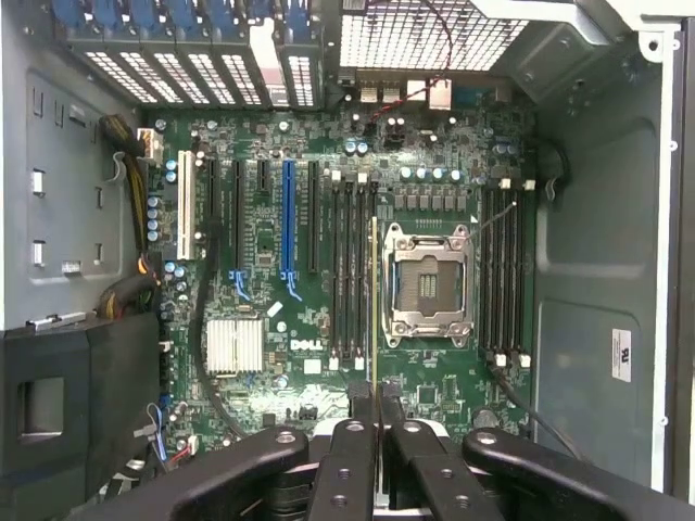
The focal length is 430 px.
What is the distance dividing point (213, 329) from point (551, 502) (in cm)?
30.2

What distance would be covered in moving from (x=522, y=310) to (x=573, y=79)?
0.182m

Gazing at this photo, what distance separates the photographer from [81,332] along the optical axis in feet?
0.770

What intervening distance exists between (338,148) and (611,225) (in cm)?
20.9

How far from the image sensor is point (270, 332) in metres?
0.357

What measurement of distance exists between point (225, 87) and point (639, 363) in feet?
1.056

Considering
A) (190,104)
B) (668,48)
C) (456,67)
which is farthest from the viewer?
(190,104)

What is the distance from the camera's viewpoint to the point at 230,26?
0.785 ft

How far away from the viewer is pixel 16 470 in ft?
0.687

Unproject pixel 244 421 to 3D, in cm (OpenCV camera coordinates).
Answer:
(-8.5, 13.1, 35.7)

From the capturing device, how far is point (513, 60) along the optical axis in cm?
29.1

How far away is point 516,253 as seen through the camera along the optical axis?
36.1cm

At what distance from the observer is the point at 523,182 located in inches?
13.58

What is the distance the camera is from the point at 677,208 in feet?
0.695

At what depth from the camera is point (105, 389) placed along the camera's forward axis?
25.4 centimetres

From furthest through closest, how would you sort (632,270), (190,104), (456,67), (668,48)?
1. (190,104)
2. (456,67)
3. (632,270)
4. (668,48)

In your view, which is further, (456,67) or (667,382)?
(456,67)

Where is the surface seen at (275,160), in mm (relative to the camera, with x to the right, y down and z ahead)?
(-59, -88, 355)

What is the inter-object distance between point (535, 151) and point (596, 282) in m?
0.134

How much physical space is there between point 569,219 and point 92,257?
0.343 m

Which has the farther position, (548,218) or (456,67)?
(548,218)

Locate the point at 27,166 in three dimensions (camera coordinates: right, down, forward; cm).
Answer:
(-16.8, -5.2, 22.2)

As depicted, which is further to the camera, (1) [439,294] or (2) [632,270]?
(1) [439,294]
